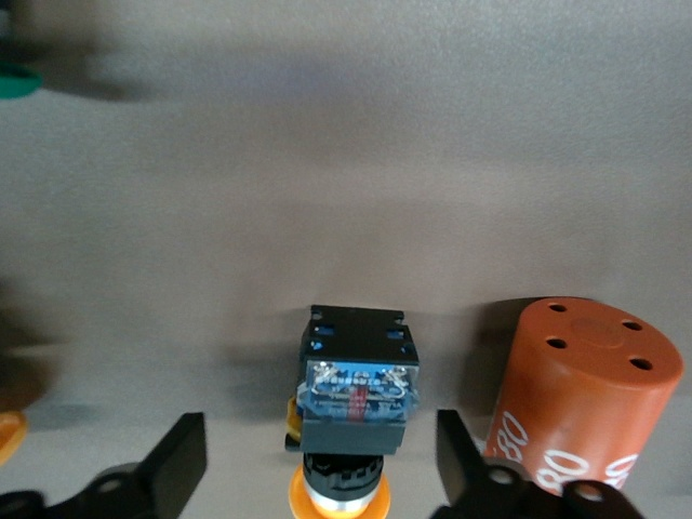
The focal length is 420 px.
> Operator here: in the gripper camera, should I jog up or down to aim at the yellow-capped button seen at <357, 395>? Reply in plain English.
Pointing the TCP at the yellow-capped button seen at <357, 395> means moving it in the image up.
> Is the yellow-capped button seen at <357, 395> on the left or right of the gripper as seen in the photo? Reply in plain English.
With the gripper as reference, the yellow-capped button seen at <357, 395> sits to the right.
> How far does the yellow-capped button seen at <357, 395> lie from the point of view of this shot in centimeters? Reply in plain English.
The yellow-capped button seen at <357, 395> lies at roughly 12.4 centimetres from the camera.
